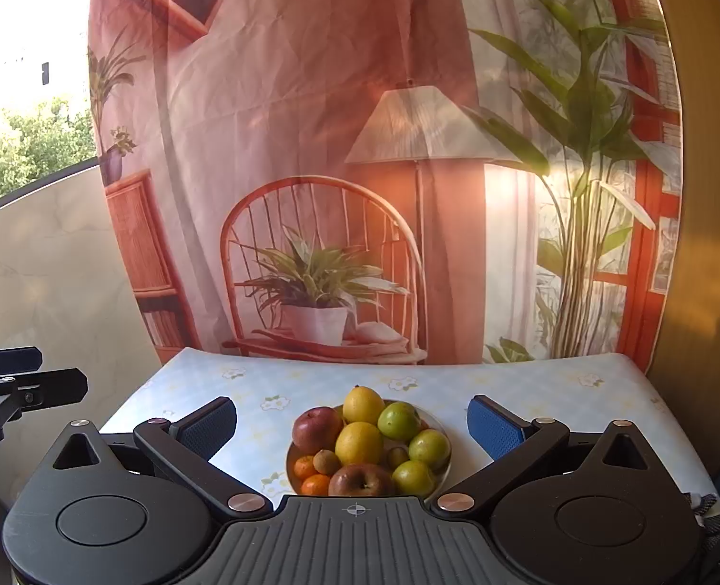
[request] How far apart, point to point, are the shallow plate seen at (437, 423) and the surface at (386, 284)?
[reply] Somewhere around 0.288 m.
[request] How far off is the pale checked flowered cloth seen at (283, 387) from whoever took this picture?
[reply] Roughly 0.567 m from the viewpoint.
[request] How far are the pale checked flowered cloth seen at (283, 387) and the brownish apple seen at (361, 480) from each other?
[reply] ~0.289 m
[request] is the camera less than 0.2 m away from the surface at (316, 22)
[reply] no
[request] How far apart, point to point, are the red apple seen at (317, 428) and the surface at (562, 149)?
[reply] It's about 0.546 m.
